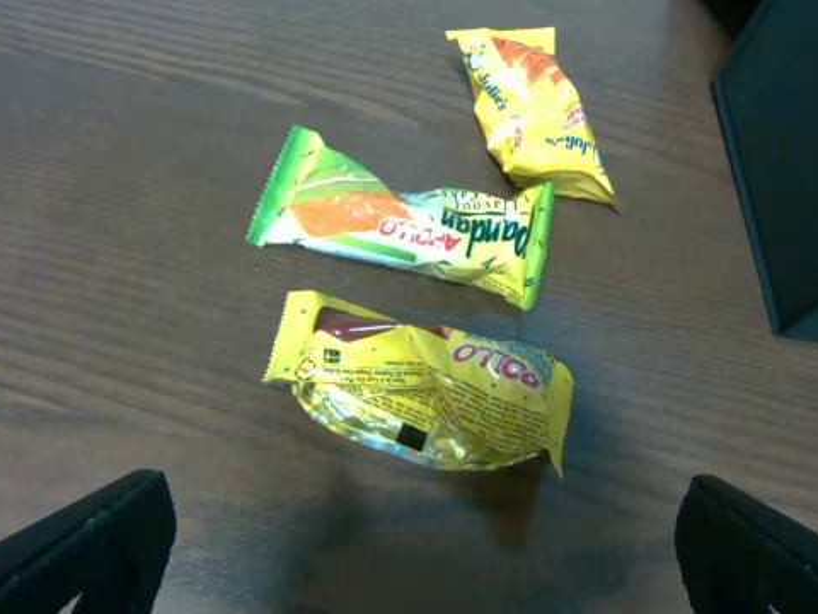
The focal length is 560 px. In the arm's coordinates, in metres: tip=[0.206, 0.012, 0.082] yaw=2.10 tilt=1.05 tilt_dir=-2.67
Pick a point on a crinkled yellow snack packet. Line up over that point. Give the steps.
Crinkled yellow snack packet: pixel (449, 398)
Where the gripper would land: (387, 581)
Offset right in the picture ≈ 0.017 m
Offset up in the picture ≈ 0.053 m
Picture right, in the arm's axes = (cos(yaw), sin(yaw)) = (cos(2.10), sin(2.10)) = (-0.505, 0.863)
Picture up, in the arm's axes = (-sin(yaw), cos(yaw)) = (-0.863, -0.505)
Move = offset right × picture right + offset up × picture up = 0.017 × (-0.505, 0.863) + 0.053 × (-0.863, -0.505) = (-0.054, -0.012) m
New position = tip + move = (0.206, 0.012) + (-0.054, -0.012) = (0.152, 0.000) m
Length of the move = √((-0.054)² + (-0.012)²) = 0.055 m
Already lined up (within 0.02 m)? 0.055 ≥ 0.02, so no
